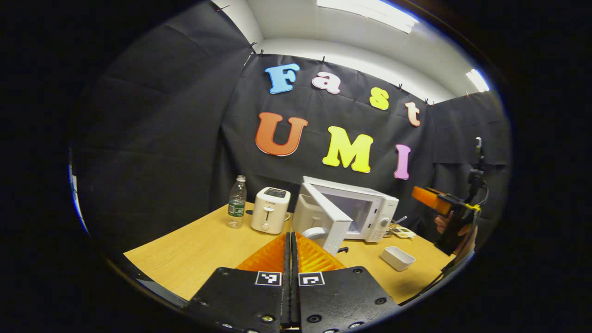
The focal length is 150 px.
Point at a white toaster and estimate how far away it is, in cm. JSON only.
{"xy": [272, 199], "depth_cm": 48.6}
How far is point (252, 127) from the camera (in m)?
0.853
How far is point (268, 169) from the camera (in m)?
0.856
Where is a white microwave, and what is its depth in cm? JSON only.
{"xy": [362, 214], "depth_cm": 53.0}
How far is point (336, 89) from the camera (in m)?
0.924
